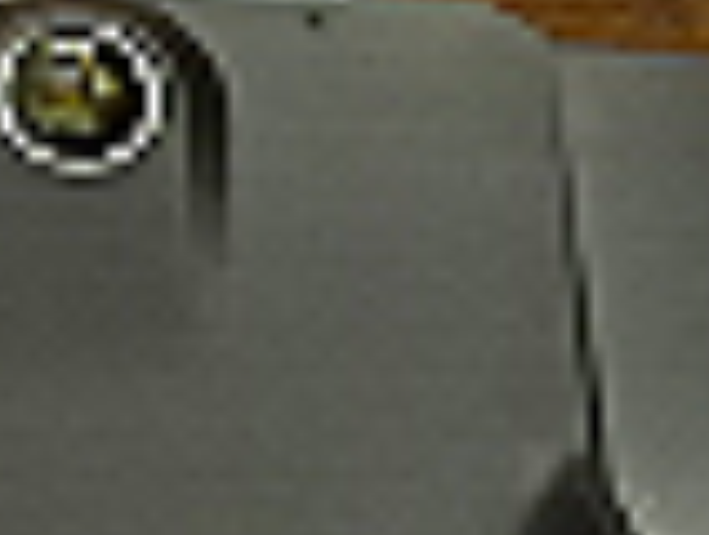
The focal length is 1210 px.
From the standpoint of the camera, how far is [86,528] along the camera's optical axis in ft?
1.367

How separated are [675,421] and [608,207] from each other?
9.7 cm

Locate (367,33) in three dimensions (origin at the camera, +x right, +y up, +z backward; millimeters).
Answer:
(7, 89, -486)

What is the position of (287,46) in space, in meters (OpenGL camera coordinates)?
(-0.022, 0.081, -0.481)

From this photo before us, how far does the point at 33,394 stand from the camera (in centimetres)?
42.9

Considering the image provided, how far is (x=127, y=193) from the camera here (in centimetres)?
45.2

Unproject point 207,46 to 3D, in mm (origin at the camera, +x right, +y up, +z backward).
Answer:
(-50, 79, -474)

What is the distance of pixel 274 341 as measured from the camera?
0.441 m

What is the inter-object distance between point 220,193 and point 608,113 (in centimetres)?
17.5

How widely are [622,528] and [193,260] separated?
0.175 m

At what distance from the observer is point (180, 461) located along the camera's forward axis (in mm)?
425

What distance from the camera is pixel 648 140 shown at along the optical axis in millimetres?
524

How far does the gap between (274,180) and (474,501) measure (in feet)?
0.449

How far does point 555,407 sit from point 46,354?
17.0 centimetres

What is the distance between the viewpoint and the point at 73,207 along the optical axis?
1.475 ft

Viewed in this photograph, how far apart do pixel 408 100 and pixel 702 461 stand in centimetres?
17.9

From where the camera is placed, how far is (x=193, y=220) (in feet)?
1.484

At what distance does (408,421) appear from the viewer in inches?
16.98
